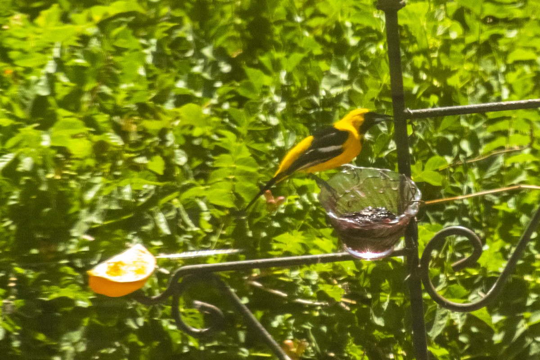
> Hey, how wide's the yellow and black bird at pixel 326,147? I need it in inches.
1.9
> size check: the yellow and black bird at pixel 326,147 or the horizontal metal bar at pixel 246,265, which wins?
horizontal metal bar
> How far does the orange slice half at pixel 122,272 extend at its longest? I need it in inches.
2.8
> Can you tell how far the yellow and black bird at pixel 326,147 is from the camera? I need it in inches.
33.4
